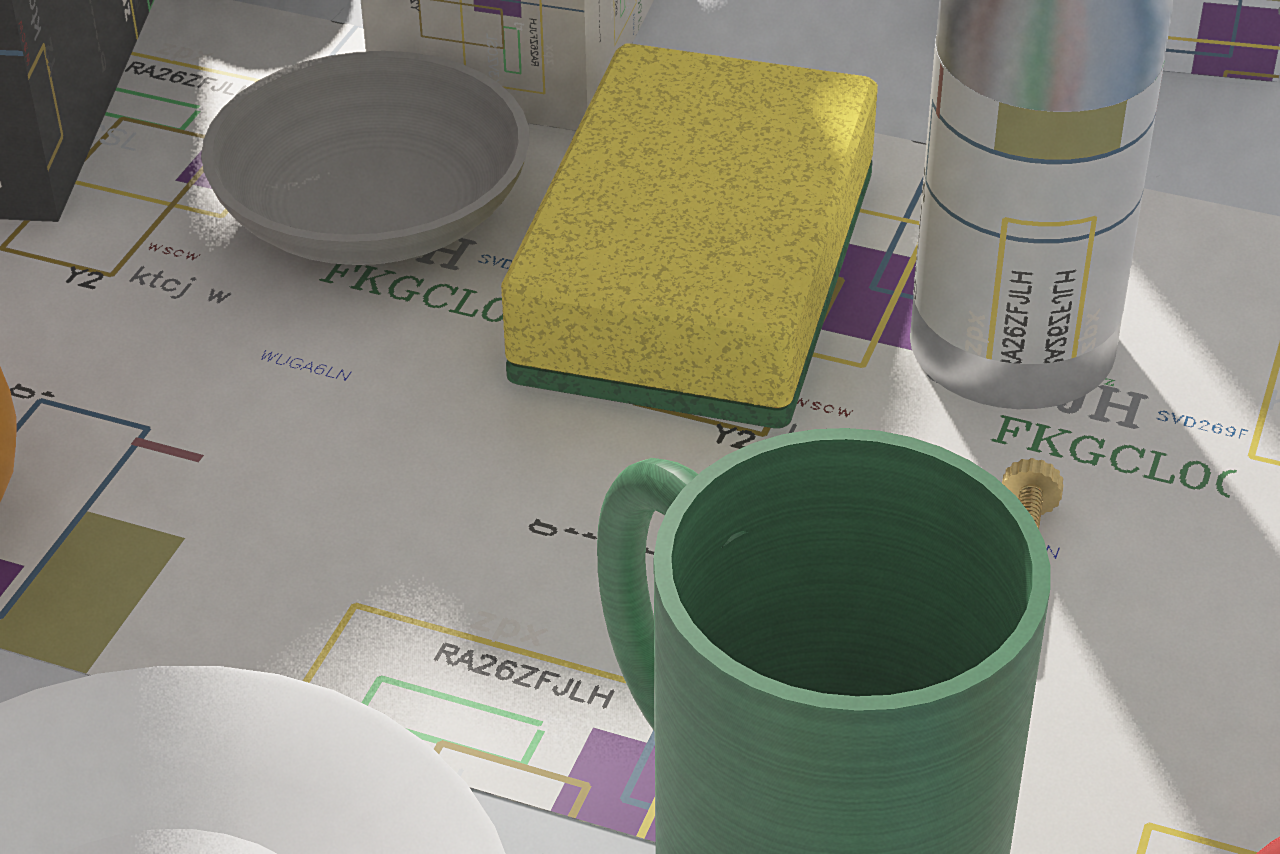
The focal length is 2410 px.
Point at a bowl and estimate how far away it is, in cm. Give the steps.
Pixel: (366, 155)
Edge pixels: (201, 158), (524, 158)
Apparent size = 524 − 201 = 323 px
True size ≈ 8.7 cm
Depth = focal length × true size ÷ apparent size = 2410 × 8.7 ÷ 323 = 64.9 cm
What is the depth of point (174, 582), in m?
0.562
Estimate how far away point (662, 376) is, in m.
0.597
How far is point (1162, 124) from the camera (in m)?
0.696
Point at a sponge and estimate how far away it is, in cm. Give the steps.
Pixel: (692, 236)
Edge pixels: (540, 204), (844, 256)
Apparent size = √((844 − 540)² + (256 − 204)²) = 308 px
True size ≈ 8.2 cm
Depth = focal length × true size ÷ apparent size = 2410 × 8.2 ÷ 308 = 64.2 cm
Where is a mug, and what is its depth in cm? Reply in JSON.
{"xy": [828, 613], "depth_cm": 46.3}
